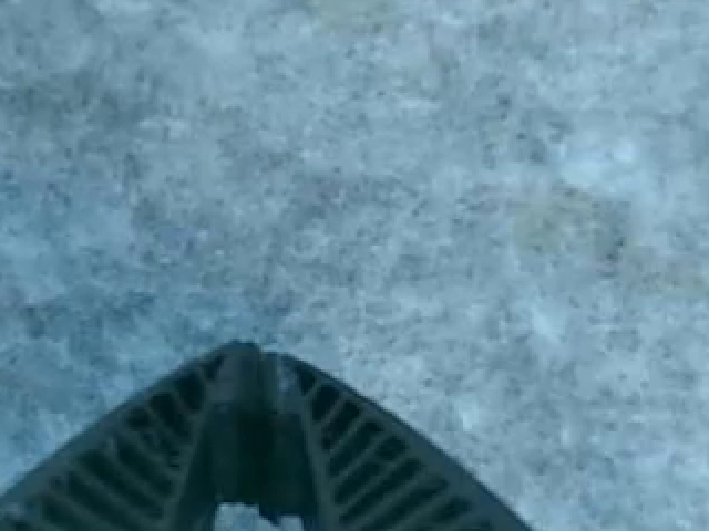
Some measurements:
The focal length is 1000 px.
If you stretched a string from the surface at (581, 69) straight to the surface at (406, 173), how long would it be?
27 millimeters
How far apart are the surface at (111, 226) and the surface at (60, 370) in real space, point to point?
21 millimeters
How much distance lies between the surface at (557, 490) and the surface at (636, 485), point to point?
10 millimeters
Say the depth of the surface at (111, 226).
137 millimeters
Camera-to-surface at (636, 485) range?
130 millimeters
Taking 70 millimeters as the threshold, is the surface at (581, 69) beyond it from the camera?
Yes
